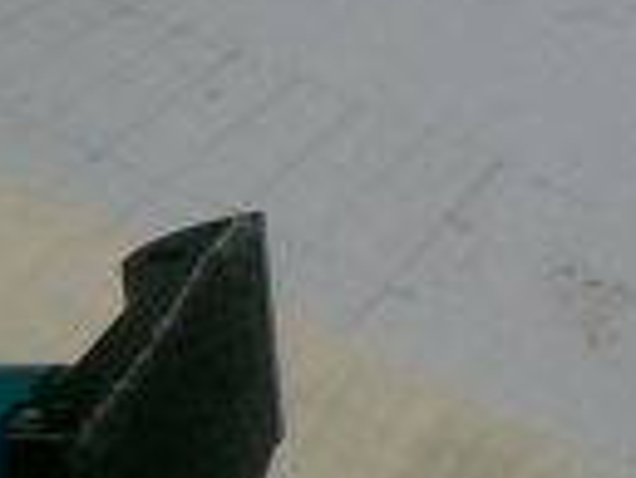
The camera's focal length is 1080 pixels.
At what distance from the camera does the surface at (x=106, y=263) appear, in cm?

It's 20.2cm away.

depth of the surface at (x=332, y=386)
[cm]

About 17.8cm from the camera.

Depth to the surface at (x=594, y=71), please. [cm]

The surface at (x=594, y=71) sits about 26.9cm away.

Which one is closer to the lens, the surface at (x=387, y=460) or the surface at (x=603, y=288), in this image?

The surface at (x=387, y=460) is closer.

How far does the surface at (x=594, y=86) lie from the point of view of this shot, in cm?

Looks like 26.4cm.

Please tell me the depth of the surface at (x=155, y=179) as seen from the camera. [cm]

Somewhere near 24.8cm.

